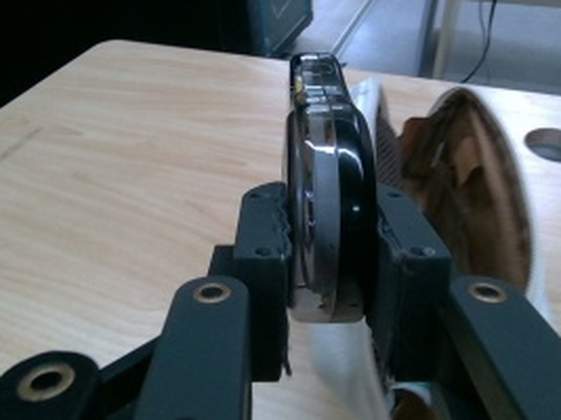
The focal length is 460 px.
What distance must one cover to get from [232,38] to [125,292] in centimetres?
126.4

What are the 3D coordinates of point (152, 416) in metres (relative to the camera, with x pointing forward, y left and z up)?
(0.050, 0.014, -0.022)

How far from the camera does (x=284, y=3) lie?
1777 millimetres

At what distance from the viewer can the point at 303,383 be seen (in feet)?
0.840

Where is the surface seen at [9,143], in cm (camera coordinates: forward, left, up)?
(44.4, 26.5, 6.5)

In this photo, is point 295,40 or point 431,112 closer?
point 431,112

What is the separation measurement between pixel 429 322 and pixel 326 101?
51 millimetres

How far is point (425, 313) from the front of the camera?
77 mm

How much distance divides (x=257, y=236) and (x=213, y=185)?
301 millimetres

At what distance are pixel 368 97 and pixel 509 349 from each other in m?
0.212

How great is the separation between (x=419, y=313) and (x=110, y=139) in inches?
16.33

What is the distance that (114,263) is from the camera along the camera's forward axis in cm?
32.7

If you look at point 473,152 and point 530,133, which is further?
point 530,133

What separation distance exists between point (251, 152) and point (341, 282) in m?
0.327

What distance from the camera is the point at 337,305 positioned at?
92 millimetres

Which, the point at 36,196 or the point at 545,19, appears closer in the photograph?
the point at 36,196

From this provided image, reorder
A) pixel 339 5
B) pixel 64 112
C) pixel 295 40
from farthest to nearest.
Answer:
pixel 339 5 → pixel 295 40 → pixel 64 112

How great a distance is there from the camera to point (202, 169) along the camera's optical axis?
395mm

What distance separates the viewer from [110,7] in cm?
131.0

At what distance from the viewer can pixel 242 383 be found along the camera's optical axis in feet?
0.180

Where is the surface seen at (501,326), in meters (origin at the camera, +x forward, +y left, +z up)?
(0.064, -0.031, -0.016)

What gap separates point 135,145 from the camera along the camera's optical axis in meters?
0.427

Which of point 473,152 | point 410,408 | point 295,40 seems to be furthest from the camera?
point 295,40
